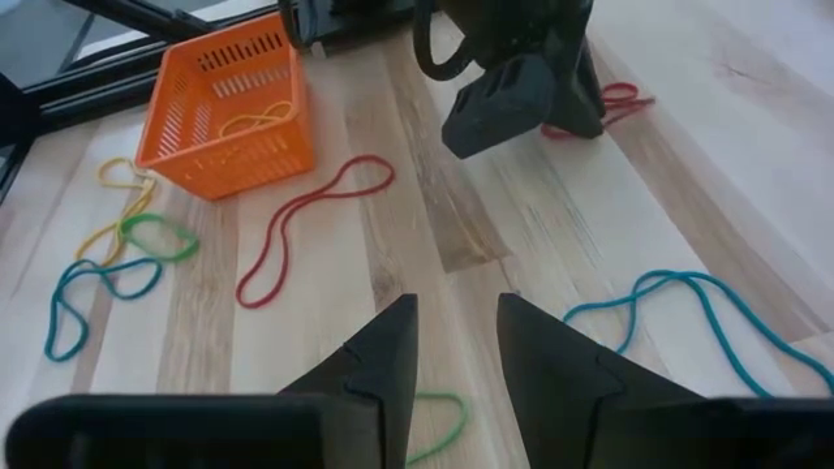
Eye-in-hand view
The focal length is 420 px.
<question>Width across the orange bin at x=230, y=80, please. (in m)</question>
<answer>0.115 meters</answer>
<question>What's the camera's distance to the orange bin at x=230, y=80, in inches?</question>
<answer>14.9 inches</answer>
